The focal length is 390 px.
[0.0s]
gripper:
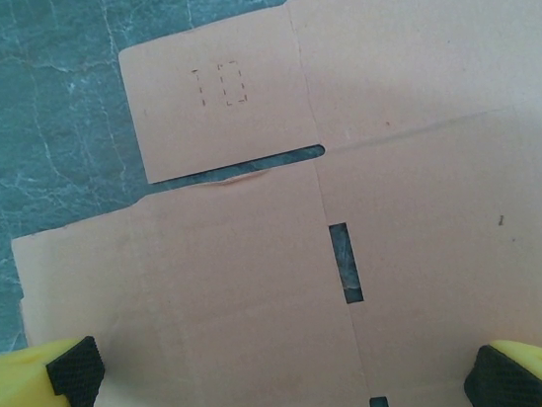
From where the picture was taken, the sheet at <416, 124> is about 9 cm away.
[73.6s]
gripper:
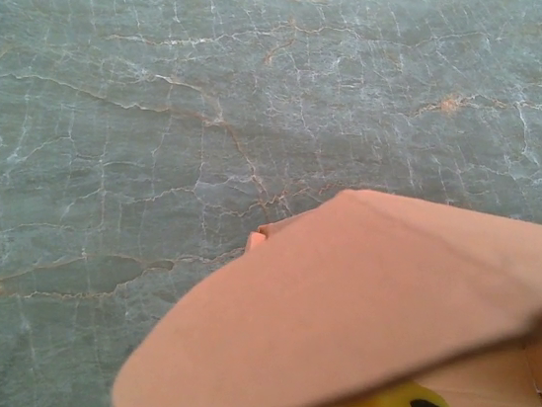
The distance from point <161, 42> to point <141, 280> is 13 cm.
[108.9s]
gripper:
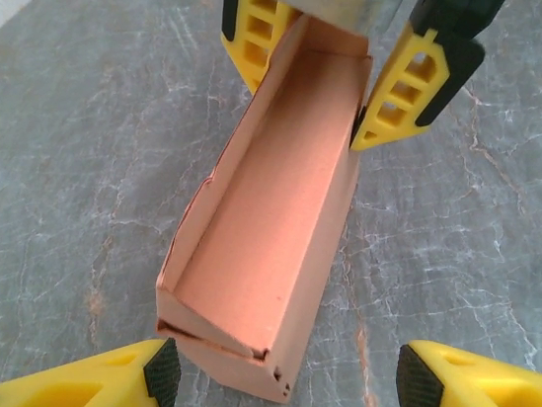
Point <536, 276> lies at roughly 21 cm from the camera.
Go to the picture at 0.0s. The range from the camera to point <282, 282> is 10 cm.
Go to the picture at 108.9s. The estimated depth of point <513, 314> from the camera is 20 cm.
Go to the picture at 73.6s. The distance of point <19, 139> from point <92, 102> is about 4 cm.
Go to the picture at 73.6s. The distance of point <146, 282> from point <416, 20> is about 26 cm.
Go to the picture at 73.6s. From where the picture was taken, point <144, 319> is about 16 cm away.
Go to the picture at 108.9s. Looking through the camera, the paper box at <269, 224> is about 14 cm away.
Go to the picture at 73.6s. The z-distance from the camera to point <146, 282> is 17 cm.
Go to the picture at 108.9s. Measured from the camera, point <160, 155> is 32 cm away.
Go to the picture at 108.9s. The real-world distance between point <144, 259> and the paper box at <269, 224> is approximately 15 cm.
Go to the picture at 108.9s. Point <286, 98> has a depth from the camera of 17 cm.
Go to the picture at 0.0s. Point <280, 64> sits 10 cm from the camera.
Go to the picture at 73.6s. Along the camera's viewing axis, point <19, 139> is 18 cm out.
